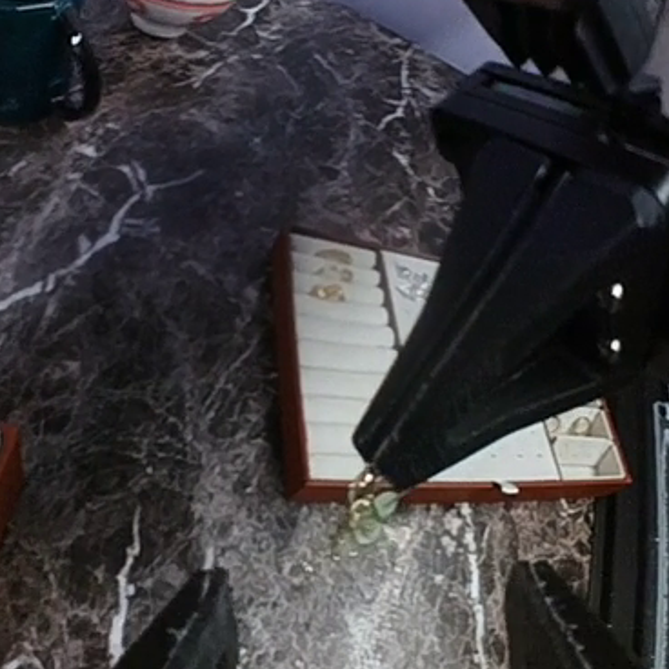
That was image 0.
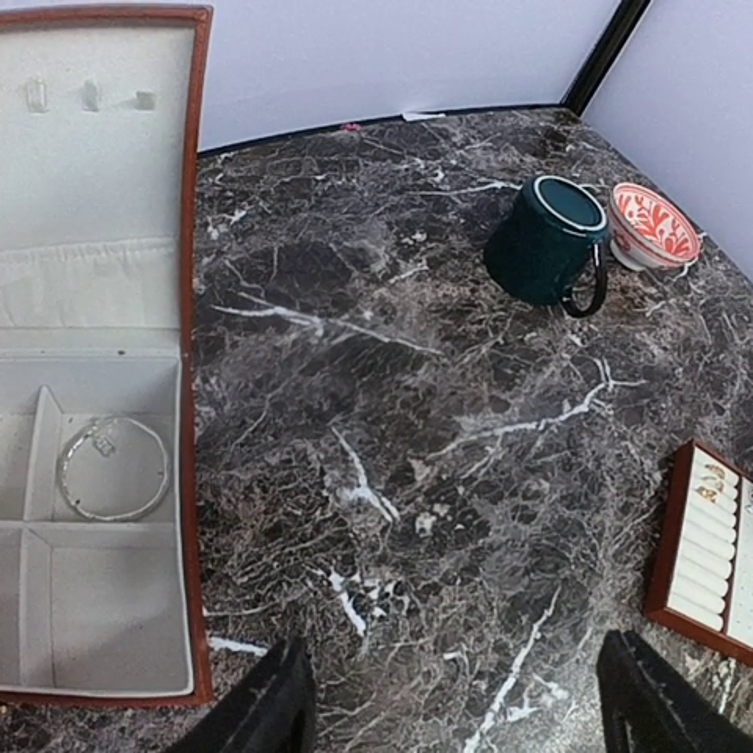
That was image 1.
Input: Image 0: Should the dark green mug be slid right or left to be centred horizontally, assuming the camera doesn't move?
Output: Right.
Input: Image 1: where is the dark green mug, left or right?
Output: Right.
